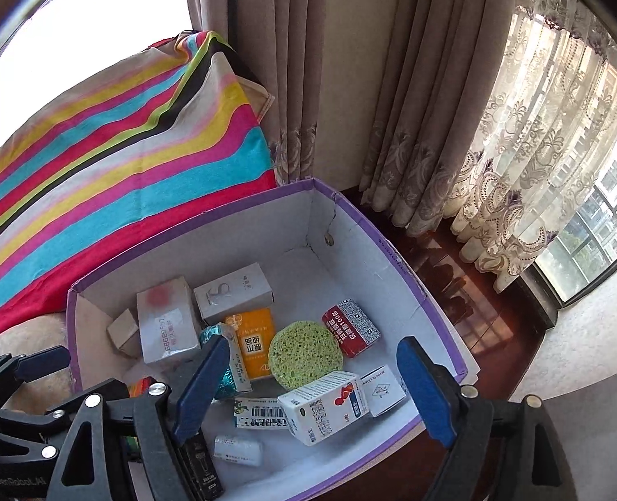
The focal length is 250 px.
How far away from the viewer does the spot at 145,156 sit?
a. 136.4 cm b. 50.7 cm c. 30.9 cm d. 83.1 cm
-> c. 30.9 cm
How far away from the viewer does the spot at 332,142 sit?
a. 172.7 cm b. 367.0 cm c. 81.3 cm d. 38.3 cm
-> c. 81.3 cm
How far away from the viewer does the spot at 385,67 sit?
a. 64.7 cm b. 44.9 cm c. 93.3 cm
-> a. 64.7 cm
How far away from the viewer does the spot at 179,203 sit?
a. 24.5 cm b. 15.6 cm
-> a. 24.5 cm
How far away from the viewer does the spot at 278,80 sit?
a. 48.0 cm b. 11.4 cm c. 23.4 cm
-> a. 48.0 cm
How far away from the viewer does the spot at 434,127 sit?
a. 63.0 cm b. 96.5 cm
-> a. 63.0 cm
